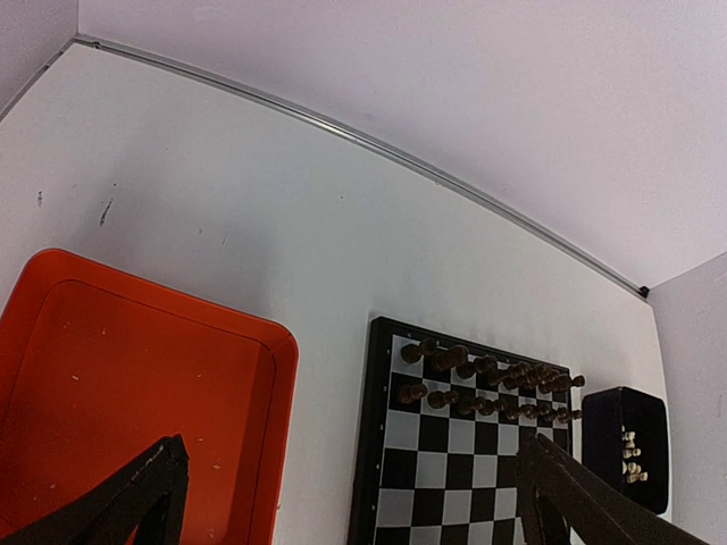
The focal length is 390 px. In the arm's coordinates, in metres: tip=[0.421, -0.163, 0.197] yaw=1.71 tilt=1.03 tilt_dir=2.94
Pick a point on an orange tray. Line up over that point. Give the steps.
Orange tray: pixel (117, 362)
Where the gripper would land: (221, 452)
Error right in the picture ~ -0.081 m
Error up in the picture ~ 0.051 m
Picture right, in the arm's axes = (cos(yaw), sin(yaw)) = (cos(1.71), sin(1.71)) = (-0.139, 0.990)
Picture up, in the arm's axes = (-sin(yaw), cos(yaw)) = (-0.990, -0.139)
Move = error right * picture right + error up * picture up = -0.081 * (-0.139, 0.990) + 0.051 * (-0.990, -0.139) = (-0.039, -0.087) m
Goal = tip + move = (0.421, -0.163) + (-0.039, -0.087) = (0.382, -0.250) m
Length of the move = sqrt((-0.039)**2 + (-0.087)**2) = 0.095 m
Lined up already (within 0.02 m)? 0.095 >= 0.02, so no
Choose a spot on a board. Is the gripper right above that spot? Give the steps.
Board: pixel (435, 468)
Where the gripper would land: (221, 452)
Error right in the picture ~ 0.170 m
Error up in the picture ~ -0.010 m
Picture right, in the arm's axes = (cos(yaw), sin(yaw)) = (cos(1.71), sin(1.71)) = (-0.139, 0.990)
Picture up, in the arm's axes = (-sin(yaw), cos(yaw)) = (-0.990, -0.139)
Move = error right * picture right + error up * picture up = 0.170 * (-0.139, 0.990) + (-0.010) * (-0.990, -0.139) = (-0.014, 0.170) m
Goal = tip + move = (0.421, -0.163) + (-0.014, 0.170) = (0.407, 0.007) m
Length of the move = sqrt((-0.014)**2 + 0.170**2) = 0.171 m
Lined up (within 0.02 m)? 0.171 >= 0.02, so no
